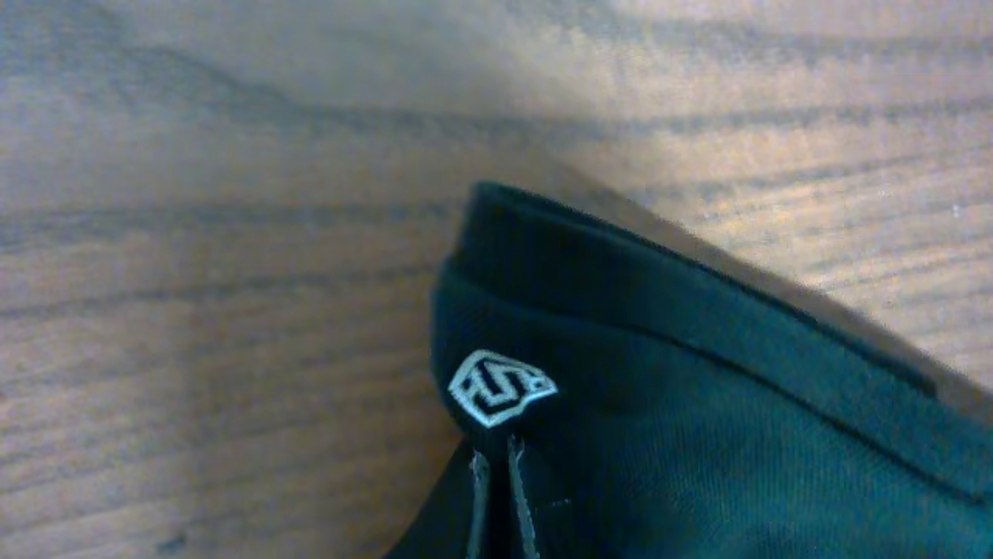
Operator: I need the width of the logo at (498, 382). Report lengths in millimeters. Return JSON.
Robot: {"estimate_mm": 14}
